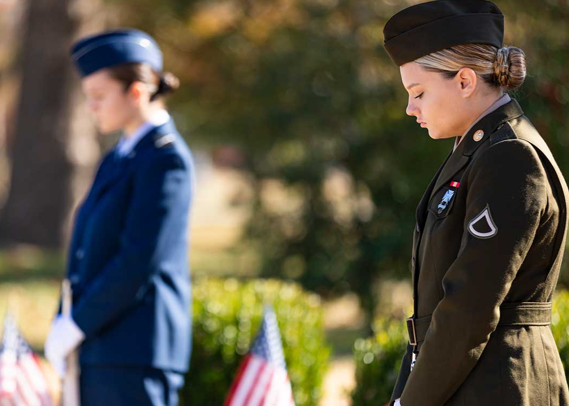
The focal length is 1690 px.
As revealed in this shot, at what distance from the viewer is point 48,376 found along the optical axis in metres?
16.5

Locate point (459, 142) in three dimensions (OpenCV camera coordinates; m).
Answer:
(0.49, -0.17, 4.70)

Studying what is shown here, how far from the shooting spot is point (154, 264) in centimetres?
701

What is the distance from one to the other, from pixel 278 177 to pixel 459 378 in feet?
56.3

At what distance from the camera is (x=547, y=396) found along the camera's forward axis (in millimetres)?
4503

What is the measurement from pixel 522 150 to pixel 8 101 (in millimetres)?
65825

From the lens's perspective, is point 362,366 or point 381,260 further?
point 381,260

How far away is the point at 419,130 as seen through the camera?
17.9m

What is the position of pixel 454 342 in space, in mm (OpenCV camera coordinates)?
(429, 353, 4255)

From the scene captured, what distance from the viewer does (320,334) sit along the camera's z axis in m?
10.9

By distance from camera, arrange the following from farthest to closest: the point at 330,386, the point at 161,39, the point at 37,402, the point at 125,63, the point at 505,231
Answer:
1. the point at 161,39
2. the point at 330,386
3. the point at 37,402
4. the point at 125,63
5. the point at 505,231

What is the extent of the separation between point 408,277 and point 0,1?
33135mm

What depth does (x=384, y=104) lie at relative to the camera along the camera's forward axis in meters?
19.3

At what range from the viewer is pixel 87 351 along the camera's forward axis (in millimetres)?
7138

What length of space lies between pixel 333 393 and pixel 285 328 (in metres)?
5.25

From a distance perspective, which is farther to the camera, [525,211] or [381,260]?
[381,260]

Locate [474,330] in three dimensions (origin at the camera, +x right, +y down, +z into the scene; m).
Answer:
(0.48, 0.32, 4.22)

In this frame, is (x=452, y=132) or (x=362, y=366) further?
(x=362, y=366)

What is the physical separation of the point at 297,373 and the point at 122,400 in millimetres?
3587

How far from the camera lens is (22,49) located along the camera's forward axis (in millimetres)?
34753

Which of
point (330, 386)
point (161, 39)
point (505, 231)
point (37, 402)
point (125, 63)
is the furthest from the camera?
point (161, 39)

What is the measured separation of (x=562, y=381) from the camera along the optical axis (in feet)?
15.3

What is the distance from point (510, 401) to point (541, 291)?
32 centimetres
